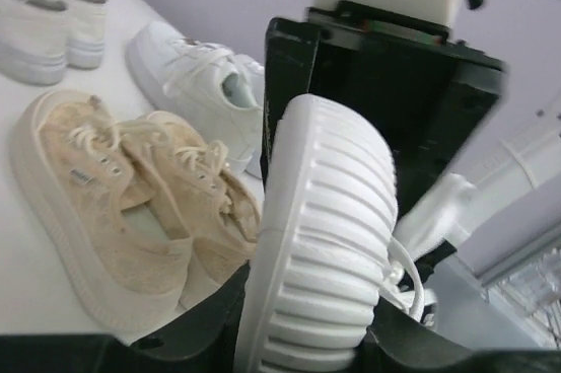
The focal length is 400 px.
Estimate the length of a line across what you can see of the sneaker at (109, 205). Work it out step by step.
Actual size: about 10.4 cm
Opposite edges: (50, 237), (161, 179)
Size in pixels = sqrt((161 - 50)^2 + (237 - 179)^2) = 125 px
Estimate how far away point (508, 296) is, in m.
0.883
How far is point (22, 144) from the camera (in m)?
0.339
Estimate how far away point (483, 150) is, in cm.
69.7
